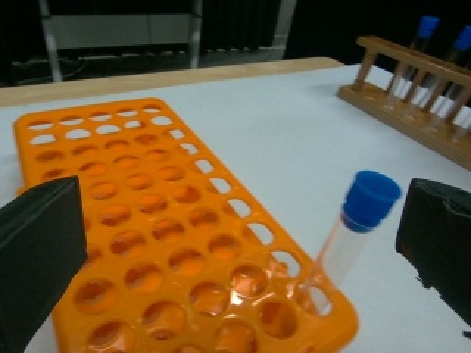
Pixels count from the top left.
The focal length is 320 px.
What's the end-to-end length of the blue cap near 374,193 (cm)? 2.2
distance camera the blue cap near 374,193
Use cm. 10.8
